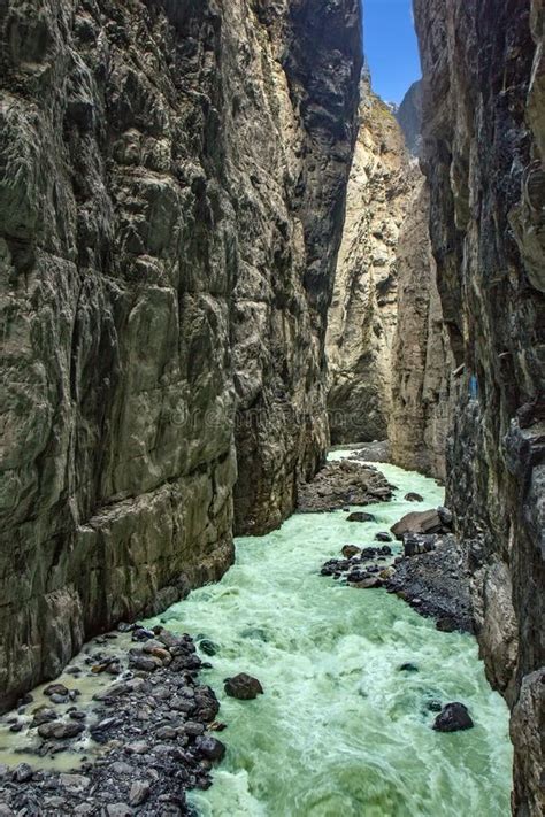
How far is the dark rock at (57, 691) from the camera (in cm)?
875.8
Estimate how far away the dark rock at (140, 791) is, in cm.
680.3
